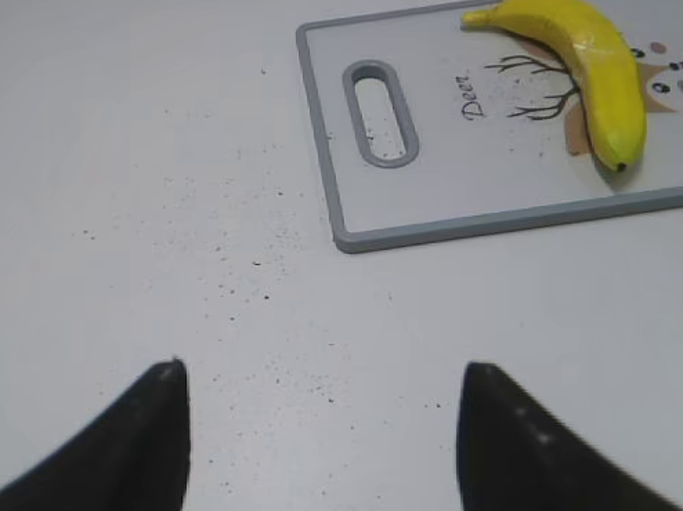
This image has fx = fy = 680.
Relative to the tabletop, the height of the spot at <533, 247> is 0.000 meters.
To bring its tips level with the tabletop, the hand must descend 0.217 meters.
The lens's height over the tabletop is 0.332 meters.
